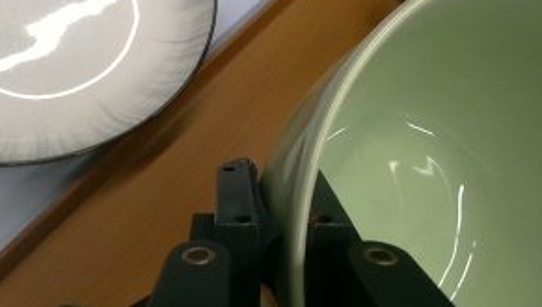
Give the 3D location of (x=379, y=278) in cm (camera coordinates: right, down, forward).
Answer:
(1.8, 2.1, 6.9)

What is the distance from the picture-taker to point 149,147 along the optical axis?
0.230 m

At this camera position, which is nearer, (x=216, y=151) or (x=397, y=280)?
(x=397, y=280)

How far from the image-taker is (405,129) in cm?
18.4

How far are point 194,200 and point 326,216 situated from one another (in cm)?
16.5

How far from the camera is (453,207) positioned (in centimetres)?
19.0

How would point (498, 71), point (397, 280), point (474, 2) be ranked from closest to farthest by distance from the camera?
point (397, 280)
point (474, 2)
point (498, 71)

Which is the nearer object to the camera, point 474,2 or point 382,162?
point 474,2

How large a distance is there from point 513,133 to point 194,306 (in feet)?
0.560

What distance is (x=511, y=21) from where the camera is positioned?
0.132 m

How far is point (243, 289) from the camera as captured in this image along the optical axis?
0.079 m

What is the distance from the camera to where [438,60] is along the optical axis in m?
0.158

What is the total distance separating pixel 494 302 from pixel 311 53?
187mm

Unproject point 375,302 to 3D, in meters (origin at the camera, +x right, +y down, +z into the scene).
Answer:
(0.016, 0.023, 0.063)

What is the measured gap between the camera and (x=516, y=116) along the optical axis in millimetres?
179

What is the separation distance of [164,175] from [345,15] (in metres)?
0.179

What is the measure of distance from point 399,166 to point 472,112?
0.121ft

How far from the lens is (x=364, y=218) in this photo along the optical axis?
0.586ft

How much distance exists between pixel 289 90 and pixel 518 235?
0.155m

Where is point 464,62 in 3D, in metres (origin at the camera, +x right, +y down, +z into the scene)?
(0.071, -0.034, 0.160)

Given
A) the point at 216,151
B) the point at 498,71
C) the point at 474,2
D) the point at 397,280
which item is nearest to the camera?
the point at 397,280

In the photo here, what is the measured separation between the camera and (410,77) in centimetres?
16.7

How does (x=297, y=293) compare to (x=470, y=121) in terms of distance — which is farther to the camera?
(x=470, y=121)
